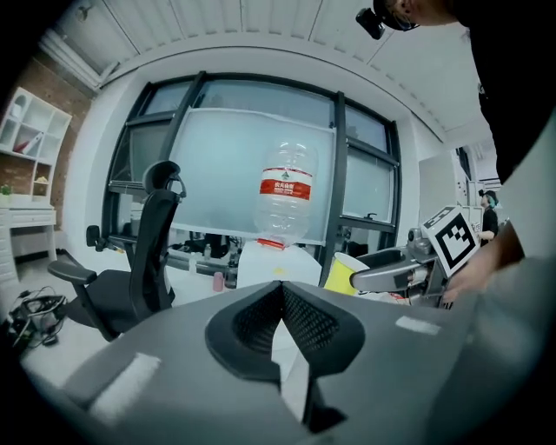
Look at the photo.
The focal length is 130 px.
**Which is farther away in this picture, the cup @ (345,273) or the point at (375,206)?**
point at (375,206)

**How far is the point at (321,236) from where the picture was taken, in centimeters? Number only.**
121.3

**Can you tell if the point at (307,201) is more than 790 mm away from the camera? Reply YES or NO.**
NO

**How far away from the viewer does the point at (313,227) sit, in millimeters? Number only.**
1200

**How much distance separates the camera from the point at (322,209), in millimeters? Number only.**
1204

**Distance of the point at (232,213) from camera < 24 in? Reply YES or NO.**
NO

